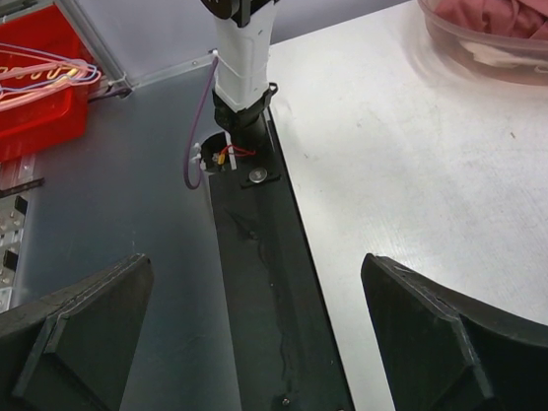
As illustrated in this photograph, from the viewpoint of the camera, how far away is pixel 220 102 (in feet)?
1.937

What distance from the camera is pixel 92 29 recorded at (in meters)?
0.729

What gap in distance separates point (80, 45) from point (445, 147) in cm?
76.8

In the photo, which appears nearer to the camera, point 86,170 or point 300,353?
point 300,353

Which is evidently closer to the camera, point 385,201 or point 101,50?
point 385,201

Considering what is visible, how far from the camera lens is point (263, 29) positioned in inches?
16.77

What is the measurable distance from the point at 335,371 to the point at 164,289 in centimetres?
27.7

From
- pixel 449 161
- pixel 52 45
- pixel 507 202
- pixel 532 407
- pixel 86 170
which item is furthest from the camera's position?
pixel 52 45

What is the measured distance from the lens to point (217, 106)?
1.978ft

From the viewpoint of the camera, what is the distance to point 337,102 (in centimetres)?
71.0

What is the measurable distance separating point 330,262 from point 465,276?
0.175 meters

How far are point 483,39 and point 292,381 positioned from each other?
0.564 meters

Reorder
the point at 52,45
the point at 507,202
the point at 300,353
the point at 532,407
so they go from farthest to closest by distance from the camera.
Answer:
the point at 52,45 > the point at 507,202 > the point at 300,353 > the point at 532,407

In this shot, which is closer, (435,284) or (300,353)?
(435,284)

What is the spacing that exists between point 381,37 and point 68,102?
2.071ft

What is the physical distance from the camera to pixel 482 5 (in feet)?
2.074

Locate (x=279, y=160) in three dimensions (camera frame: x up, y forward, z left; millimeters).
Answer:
(77, 665, -9)

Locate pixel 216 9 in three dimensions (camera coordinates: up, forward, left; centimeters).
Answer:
(18.8, 36.7, 5.5)

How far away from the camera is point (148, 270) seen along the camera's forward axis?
5.71 inches

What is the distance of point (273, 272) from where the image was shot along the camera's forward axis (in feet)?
1.852

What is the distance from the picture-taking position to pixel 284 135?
0.696m

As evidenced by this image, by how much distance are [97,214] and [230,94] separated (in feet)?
1.125

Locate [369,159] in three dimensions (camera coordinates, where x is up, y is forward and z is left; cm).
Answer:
(7.5, 63.4, -15.3)
